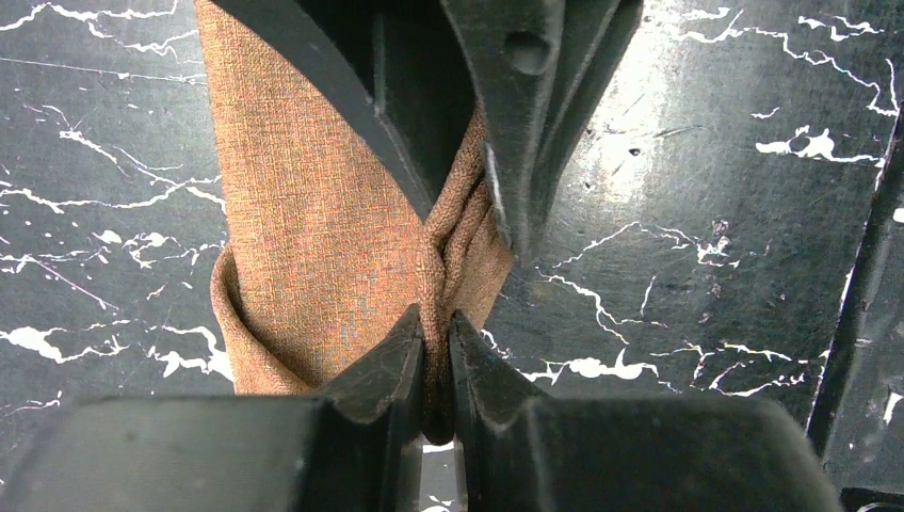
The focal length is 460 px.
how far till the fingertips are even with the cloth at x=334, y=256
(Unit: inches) Looks like 1.3 inches.
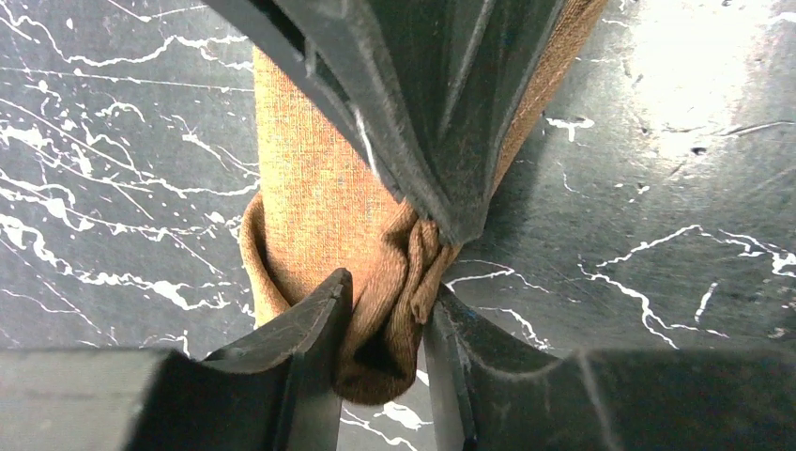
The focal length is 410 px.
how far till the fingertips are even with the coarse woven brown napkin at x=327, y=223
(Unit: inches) Looks like 1.4 inches.
